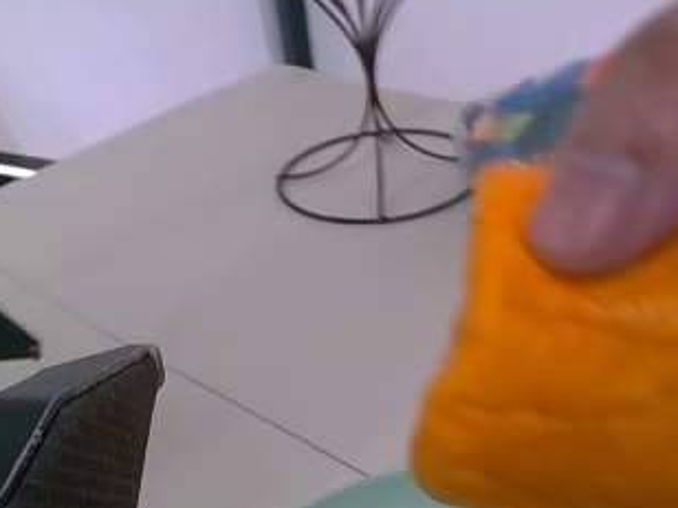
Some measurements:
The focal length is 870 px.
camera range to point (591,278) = 11.6 cm.
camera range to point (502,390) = 11.9 cm.
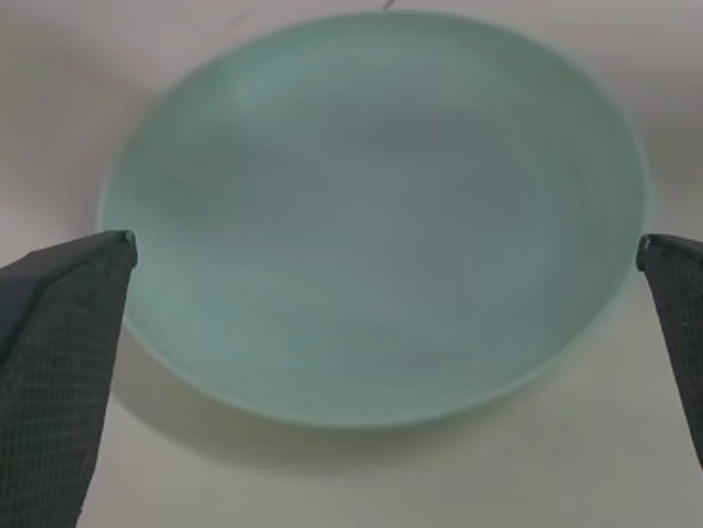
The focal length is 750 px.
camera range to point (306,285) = 26.1 cm.
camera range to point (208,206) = 28.9 cm.
